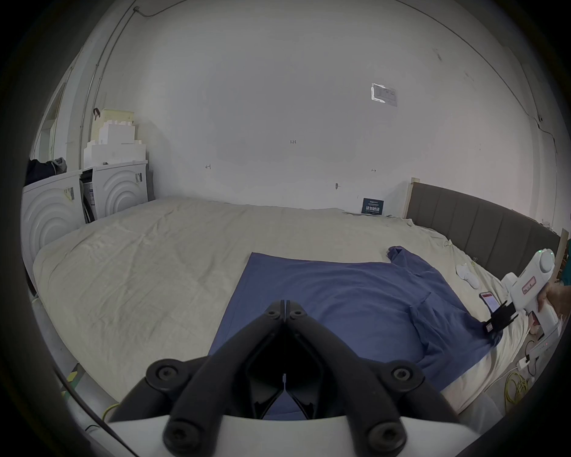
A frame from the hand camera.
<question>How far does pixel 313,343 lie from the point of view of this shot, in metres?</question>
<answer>0.065 metres</answer>
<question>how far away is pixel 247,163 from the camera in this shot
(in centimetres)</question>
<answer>116.6 centimetres</answer>
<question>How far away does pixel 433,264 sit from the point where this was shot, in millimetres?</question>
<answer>484 millimetres</answer>
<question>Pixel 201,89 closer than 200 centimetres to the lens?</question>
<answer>yes</answer>
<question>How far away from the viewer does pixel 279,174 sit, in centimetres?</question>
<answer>117.8 centimetres</answer>
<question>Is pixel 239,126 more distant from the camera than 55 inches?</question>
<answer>no</answer>
